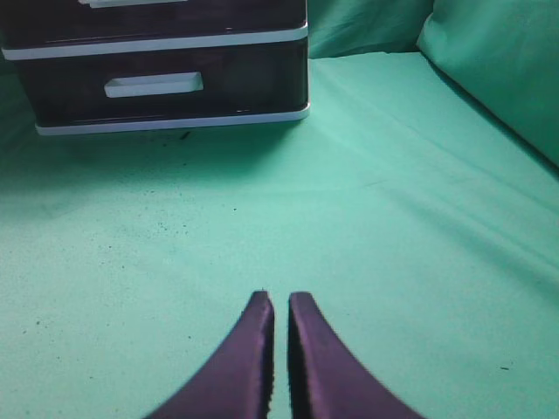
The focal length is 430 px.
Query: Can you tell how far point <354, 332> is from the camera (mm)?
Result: 280 mm
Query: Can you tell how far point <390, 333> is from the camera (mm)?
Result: 278 mm
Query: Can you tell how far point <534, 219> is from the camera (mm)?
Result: 349 mm
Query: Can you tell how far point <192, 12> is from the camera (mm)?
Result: 443 mm
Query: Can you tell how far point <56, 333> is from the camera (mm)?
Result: 293 mm
